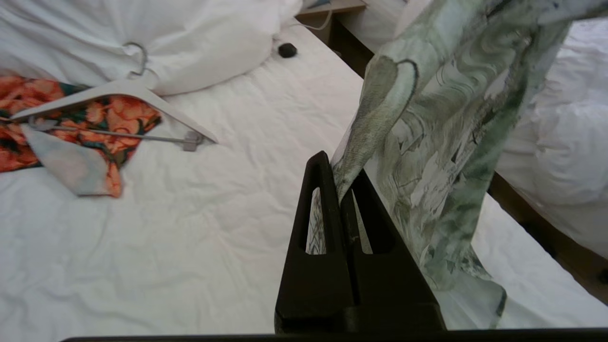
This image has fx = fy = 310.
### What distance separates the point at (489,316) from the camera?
About 50.0 cm from the camera.

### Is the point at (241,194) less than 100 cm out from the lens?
yes

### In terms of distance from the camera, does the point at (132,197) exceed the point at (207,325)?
yes

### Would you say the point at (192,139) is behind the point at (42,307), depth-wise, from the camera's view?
yes

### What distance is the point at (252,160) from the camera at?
Around 69.5 cm.

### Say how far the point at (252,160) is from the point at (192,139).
Roughly 15.5 cm.

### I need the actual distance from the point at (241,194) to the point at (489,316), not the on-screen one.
Approximately 49.7 cm.

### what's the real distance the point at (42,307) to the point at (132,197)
Somewhere around 22.2 cm.

